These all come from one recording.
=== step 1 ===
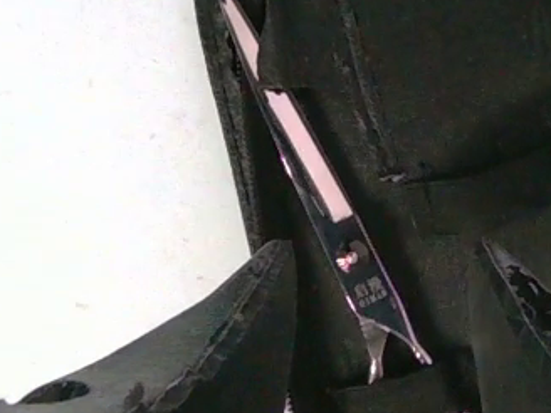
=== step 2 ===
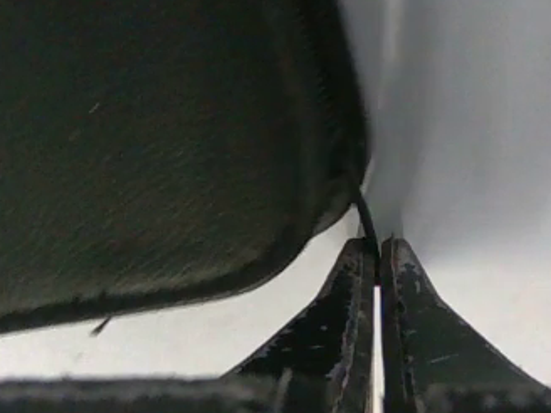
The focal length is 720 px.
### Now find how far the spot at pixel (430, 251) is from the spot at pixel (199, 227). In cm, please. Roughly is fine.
~5 centimeters

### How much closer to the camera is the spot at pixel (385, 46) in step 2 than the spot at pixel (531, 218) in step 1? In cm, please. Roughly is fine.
4 centimeters

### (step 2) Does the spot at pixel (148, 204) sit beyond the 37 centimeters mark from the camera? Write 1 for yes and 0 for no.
0

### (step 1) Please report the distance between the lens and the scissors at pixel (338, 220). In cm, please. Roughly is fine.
~18 centimeters

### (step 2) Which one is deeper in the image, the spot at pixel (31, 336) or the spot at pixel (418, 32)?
the spot at pixel (31, 336)

